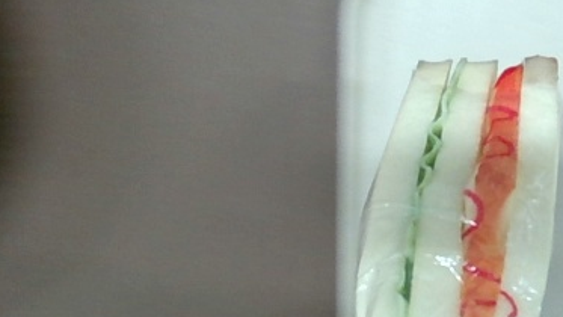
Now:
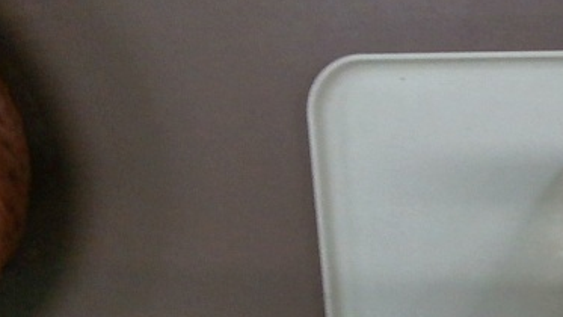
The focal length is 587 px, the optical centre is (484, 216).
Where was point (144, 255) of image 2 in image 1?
[93, 193]
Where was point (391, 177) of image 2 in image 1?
hidden
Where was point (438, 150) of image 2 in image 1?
hidden
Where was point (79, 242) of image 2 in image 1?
[1, 169]
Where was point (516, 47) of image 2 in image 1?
out of view
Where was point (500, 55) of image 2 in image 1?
out of view
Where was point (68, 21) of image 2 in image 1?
out of view
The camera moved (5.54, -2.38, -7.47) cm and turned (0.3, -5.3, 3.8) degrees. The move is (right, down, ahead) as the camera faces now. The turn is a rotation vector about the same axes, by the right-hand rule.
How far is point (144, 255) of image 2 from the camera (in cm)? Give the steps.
Match in image 1: (93, 193)
Lens distortion: small
With the camera's turn undone = (93, 193) rotated by (-0.3, 5.3, -3.8) degrees = (167, 220)
Parallax in y = 220 − 255 = -35 px
Pixels from centre = 220 − 216 = 4 px
Depth = (focal length × move down − pixels from centre × move ahead) ÷ parallax = (587 × (-2.38) − 4 × (-7.47)) ÷ (-35) = (-1397.06 − (-29.88)) ÷ (-35) = -1367.18 ÷ (-35) = 39.1 cm
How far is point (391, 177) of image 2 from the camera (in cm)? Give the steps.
Match in image 1: hidden, so can't triangulate
Estimated depth ≈ 35.4 cm
